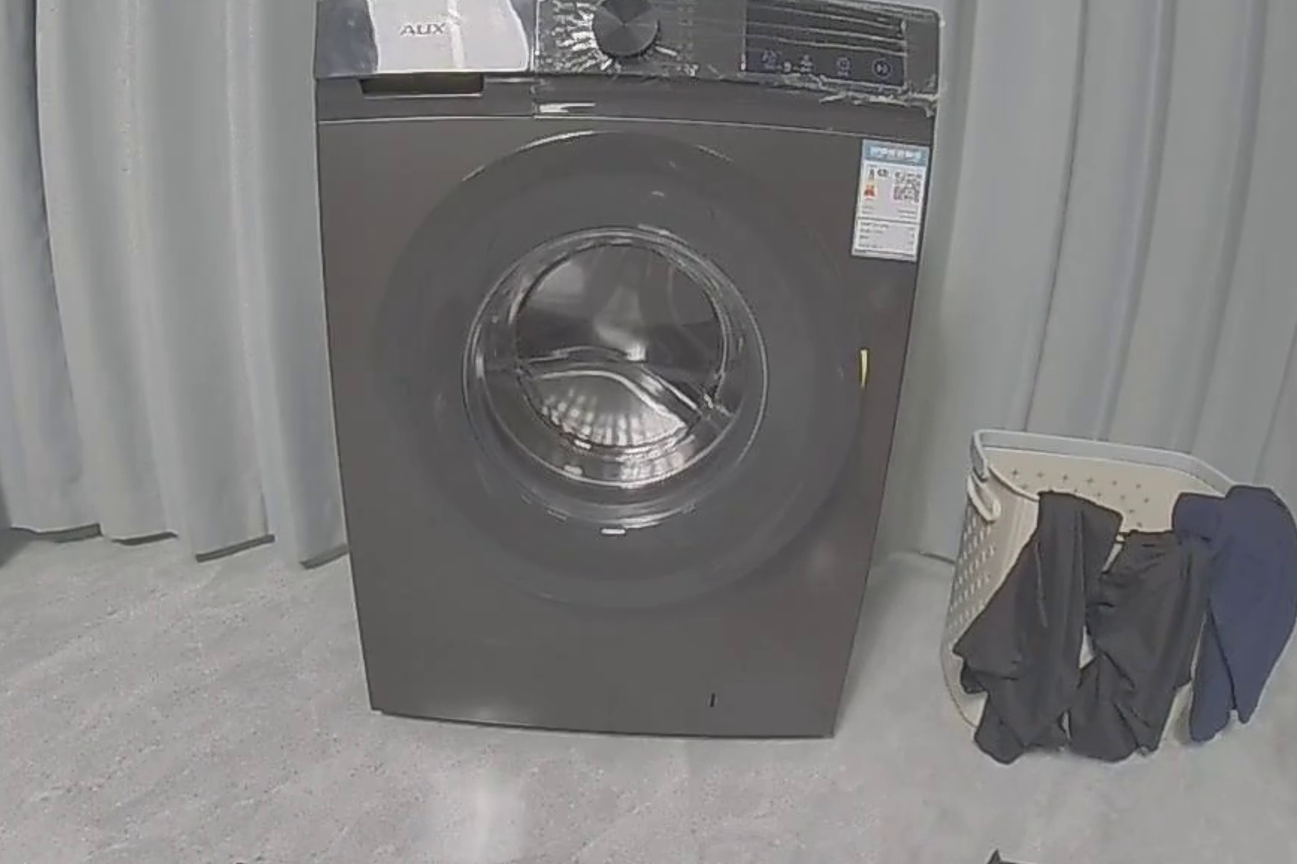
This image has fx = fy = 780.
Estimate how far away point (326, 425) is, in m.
1.263
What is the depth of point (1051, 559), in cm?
81.6
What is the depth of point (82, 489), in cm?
132.5
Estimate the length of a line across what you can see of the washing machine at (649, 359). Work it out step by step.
True size: about 58.8 cm
Edges: (329, 346), (904, 370)
Apparent size = sqrt((904 - 329)^2 + (370 - 346)^2) = 576 px
